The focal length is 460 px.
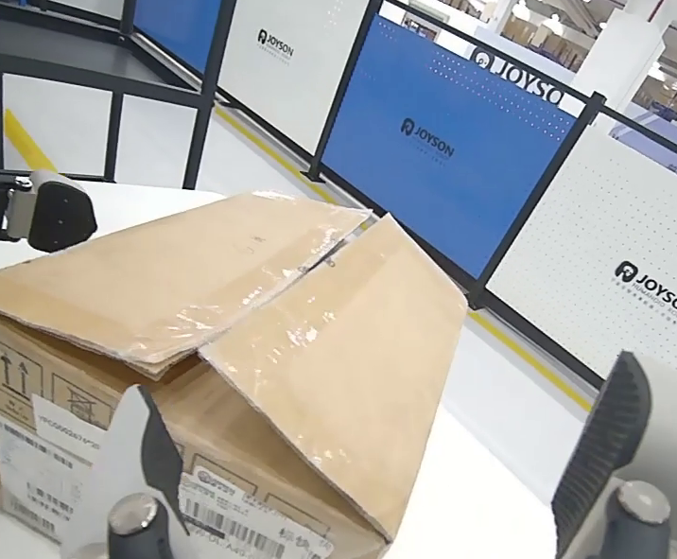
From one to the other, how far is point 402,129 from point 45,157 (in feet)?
5.847

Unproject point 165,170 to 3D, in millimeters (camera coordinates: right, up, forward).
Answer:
(-823, 486, 2387)

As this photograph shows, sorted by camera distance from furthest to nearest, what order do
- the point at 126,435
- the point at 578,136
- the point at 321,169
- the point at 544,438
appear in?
the point at 321,169, the point at 578,136, the point at 544,438, the point at 126,435

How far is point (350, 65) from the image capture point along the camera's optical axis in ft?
9.832

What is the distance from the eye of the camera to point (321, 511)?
0.199 metres

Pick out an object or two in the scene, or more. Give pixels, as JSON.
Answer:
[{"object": "box", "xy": [213, 352]}]

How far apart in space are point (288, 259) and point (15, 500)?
22.6 centimetres

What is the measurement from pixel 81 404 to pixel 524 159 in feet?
8.161

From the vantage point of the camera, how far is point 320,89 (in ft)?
10.305

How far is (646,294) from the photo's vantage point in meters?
2.027

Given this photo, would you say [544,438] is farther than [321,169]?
No

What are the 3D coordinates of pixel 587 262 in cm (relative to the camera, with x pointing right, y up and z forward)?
(123.5, 6.9, 219.8)

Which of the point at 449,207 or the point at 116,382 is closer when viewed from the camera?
the point at 116,382

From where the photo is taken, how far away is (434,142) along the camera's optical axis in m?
2.714

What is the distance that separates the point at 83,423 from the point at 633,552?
25.0cm

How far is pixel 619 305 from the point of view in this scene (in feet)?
6.931

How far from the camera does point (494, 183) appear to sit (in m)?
2.495

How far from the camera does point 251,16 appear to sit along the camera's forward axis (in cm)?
342.8
